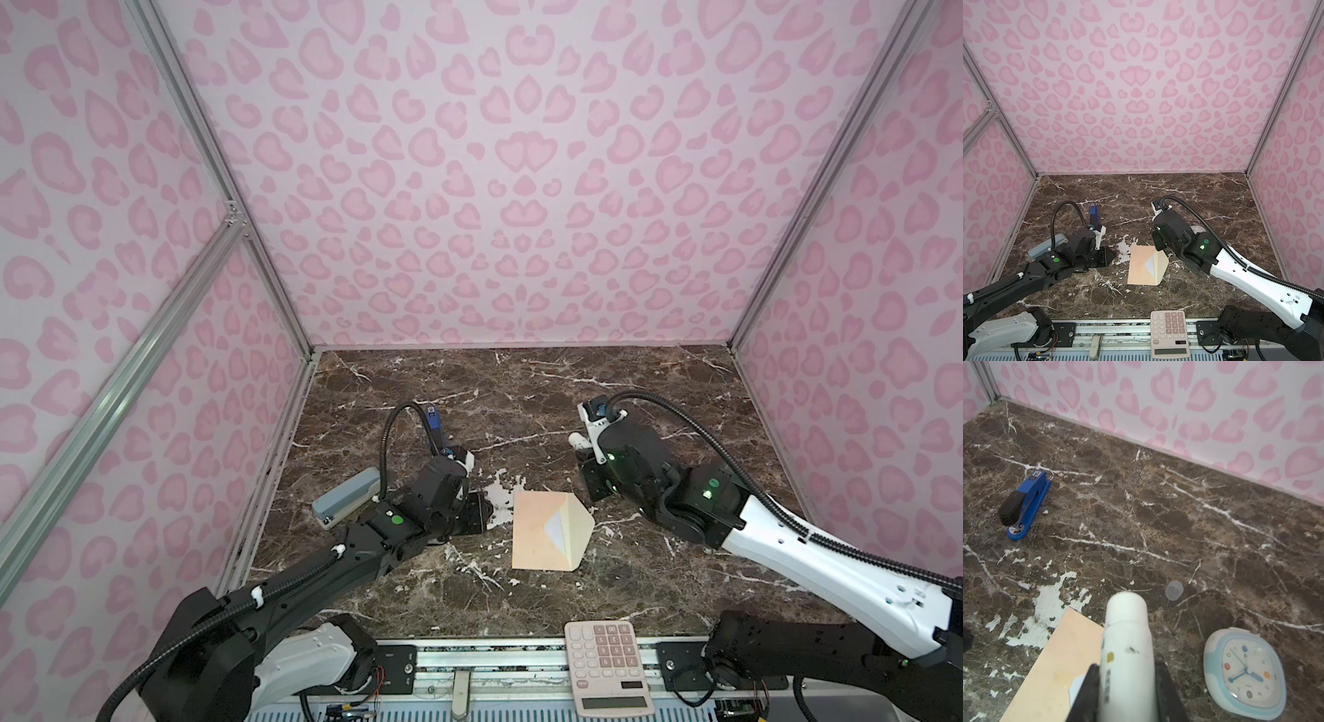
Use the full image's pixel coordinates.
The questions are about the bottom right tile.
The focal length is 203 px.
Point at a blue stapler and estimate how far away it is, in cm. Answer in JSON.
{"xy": [1026, 506], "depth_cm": 39.1}
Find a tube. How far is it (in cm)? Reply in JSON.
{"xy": [1126, 635], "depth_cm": 9.0}
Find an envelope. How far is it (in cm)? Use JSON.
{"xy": [1055, 667], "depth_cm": 29.3}
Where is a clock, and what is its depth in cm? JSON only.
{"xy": [1245, 671], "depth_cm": 27.4}
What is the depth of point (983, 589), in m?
0.343
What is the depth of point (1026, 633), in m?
0.315
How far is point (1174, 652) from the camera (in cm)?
31.0
